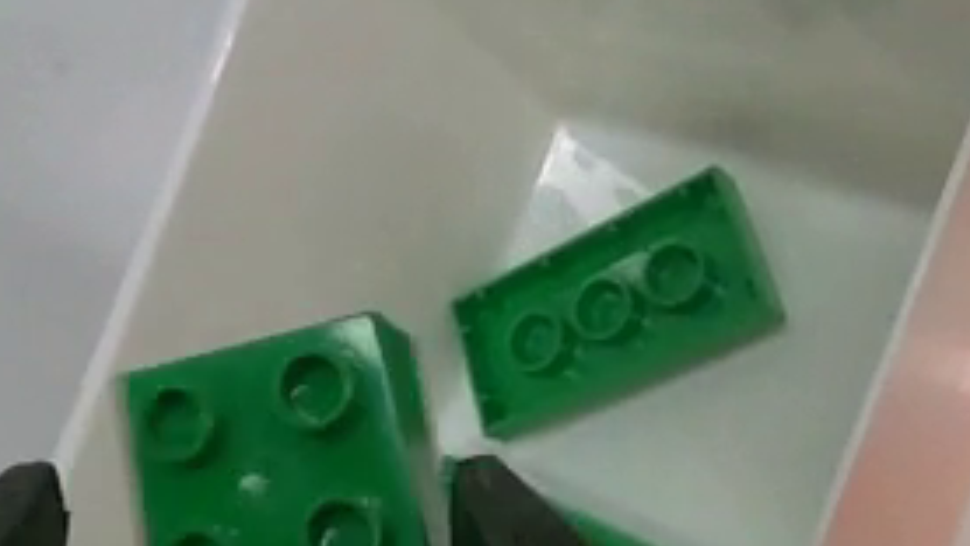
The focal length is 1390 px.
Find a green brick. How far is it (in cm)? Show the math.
Location: (667, 285)
Edges: (472, 368), (757, 243)
Span in pixels = sqrt((757 - 472)^2 + (368 - 243)^2) = 311 px
Real span ≈ 6.5 cm
Depth = focal length * real span / span in pixels = 1390 * 6.5 / 311 = 29.1 cm
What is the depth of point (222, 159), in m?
0.246
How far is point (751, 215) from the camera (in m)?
0.270
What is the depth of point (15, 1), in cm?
44.6
